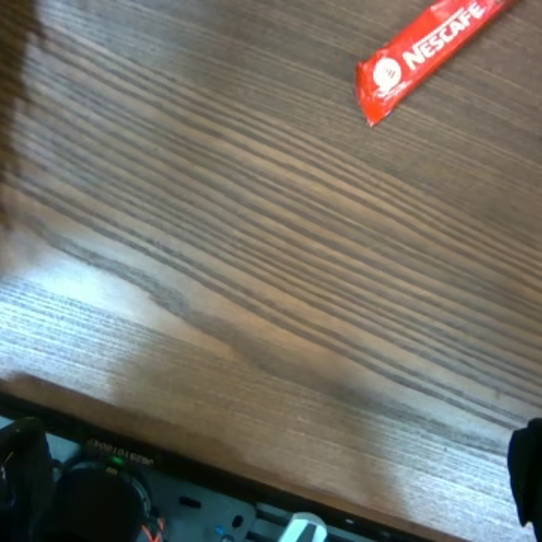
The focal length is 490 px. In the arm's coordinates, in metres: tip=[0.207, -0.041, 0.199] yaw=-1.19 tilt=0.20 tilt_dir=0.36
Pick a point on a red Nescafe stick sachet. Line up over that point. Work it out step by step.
Red Nescafe stick sachet: at (434, 36)
Spot straight below the gripper: (284, 238)
Gap right in the picture ≈ 0.080 m
Gap up in the picture ≈ 0.113 m
Picture right, in the arm's axes = (cos(yaw), sin(yaw)) = (cos(-1.19), sin(-1.19)) = (0.372, -0.928)
Picture up, in the arm's axes = (-sin(yaw), cos(yaw)) = (0.928, 0.372)
Move = gap right × picture right + gap up × picture up = 0.080 × (0.372, -0.928) + 0.113 × (0.928, 0.372) = (0.135, -0.032) m
Goal = tip + move = (0.207, -0.041) + (0.135, -0.032) = (0.342, -0.073) m
Length of the move = √(0.135² + (-0.032)²) = 0.139 m
Lined up to begin with (within 0.02 m)? 0.139 ≥ 0.02, so no
